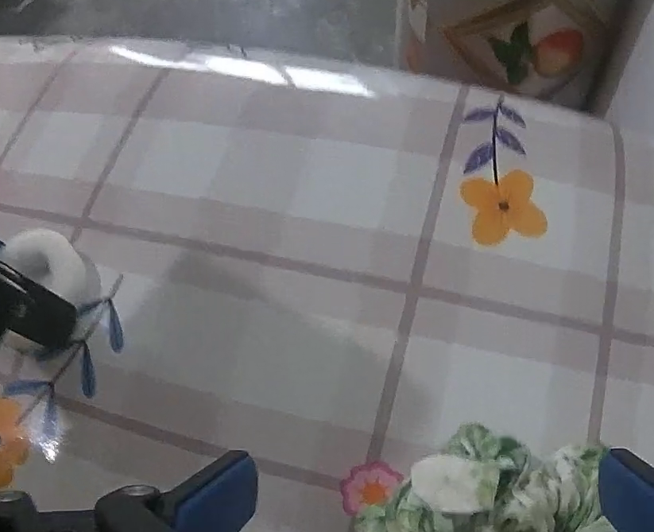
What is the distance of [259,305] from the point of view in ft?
0.685

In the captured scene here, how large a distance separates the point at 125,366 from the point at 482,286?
0.425 feet

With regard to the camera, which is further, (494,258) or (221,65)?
(221,65)

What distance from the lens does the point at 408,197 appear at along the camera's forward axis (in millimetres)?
224

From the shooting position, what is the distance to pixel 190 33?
985 mm

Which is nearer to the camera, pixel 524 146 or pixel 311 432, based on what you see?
pixel 311 432

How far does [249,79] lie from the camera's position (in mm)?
270

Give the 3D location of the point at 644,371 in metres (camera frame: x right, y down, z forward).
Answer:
(0.108, 0.035, 0.180)

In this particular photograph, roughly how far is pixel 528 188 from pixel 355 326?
0.087m

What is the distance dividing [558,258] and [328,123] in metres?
0.110

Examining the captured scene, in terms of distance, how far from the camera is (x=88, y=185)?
0.247m

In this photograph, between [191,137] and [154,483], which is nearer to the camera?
[154,483]

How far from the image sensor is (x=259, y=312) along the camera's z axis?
0.208 meters

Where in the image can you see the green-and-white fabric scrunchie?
(496, 520)

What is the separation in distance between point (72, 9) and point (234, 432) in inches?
46.61

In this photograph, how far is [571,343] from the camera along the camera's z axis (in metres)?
0.188

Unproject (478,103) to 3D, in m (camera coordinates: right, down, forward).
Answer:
(0.065, -0.072, 0.249)

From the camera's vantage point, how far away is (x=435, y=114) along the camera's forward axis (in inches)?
9.68
